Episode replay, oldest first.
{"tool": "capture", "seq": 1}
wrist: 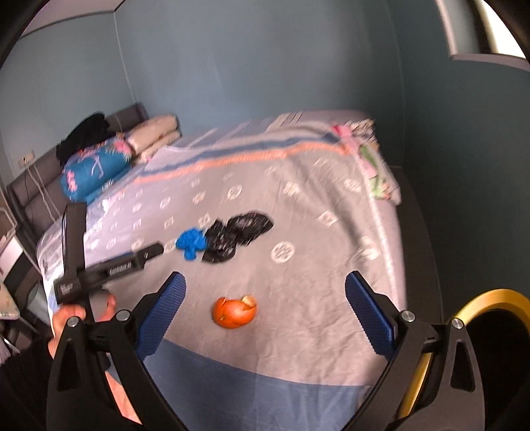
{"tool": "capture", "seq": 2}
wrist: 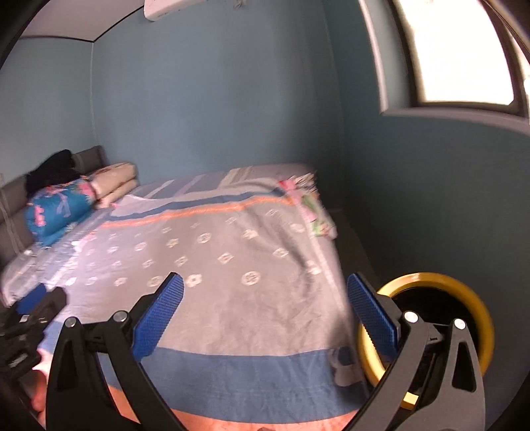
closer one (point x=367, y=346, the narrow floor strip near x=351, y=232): point x=367, y=346
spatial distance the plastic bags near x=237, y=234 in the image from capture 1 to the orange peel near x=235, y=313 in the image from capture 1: 0.16 m
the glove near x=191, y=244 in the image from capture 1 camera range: 0.42 m
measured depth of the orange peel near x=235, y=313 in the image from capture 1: 0.26 m
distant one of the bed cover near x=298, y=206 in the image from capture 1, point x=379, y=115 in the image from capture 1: point x=379, y=115 in the image from capture 1
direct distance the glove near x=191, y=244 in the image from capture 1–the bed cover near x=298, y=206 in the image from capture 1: 0.25 m
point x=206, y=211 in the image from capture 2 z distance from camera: 0.87 m
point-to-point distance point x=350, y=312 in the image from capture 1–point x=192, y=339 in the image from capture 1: 0.24 m
